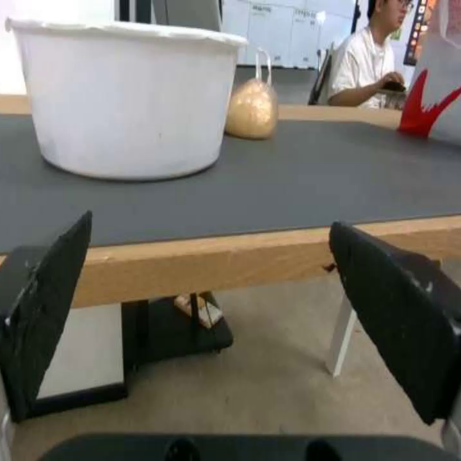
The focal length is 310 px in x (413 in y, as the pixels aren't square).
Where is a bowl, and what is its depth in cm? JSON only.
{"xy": [125, 95], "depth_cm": 24.4}
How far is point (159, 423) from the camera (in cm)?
102.6
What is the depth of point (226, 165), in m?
0.344
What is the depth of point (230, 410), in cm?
107.3
